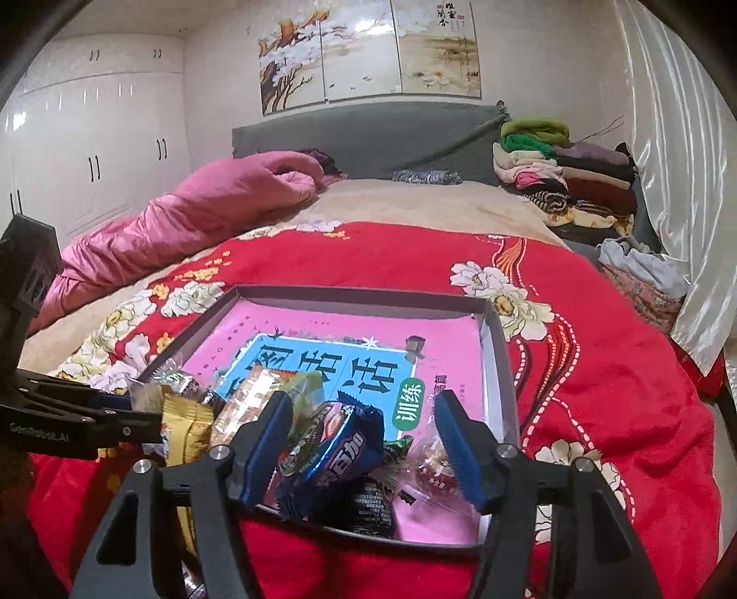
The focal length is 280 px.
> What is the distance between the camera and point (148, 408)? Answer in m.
0.145
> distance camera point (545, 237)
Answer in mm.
579
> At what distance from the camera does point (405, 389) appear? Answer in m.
0.214
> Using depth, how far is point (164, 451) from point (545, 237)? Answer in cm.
77.7
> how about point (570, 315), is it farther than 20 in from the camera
no
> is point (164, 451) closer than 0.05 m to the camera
no
